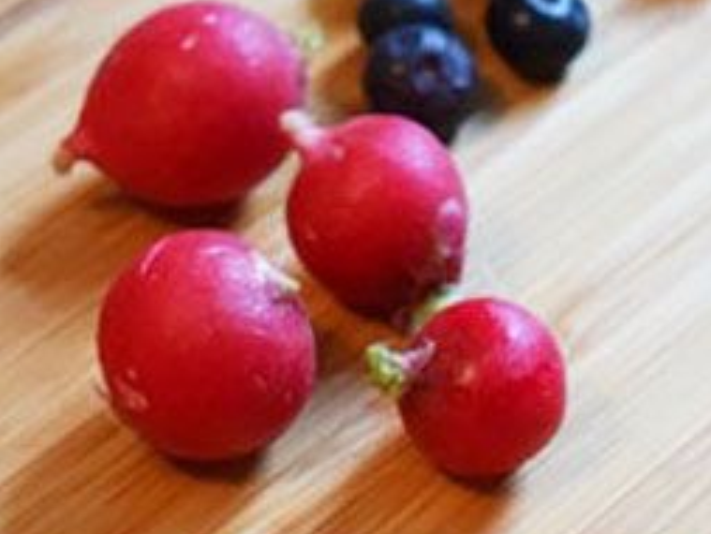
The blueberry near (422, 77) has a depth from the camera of 19.3 in.
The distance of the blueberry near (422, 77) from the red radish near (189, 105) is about 1.4 in.
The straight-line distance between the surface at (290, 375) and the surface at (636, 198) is 2.5 in.
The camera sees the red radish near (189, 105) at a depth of 18.7 in.
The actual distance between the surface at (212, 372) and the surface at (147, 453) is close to 0.9 in.
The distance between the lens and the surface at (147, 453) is 18.1 in.
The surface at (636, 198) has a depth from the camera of 19.3 in.
